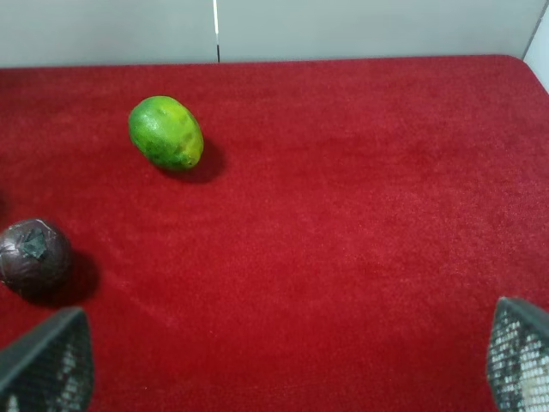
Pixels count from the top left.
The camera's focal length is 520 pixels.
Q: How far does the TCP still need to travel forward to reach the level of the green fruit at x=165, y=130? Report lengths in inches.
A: About 15.0 in, forward only.
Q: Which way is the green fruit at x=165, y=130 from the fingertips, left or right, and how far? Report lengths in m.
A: 0.095 m left.
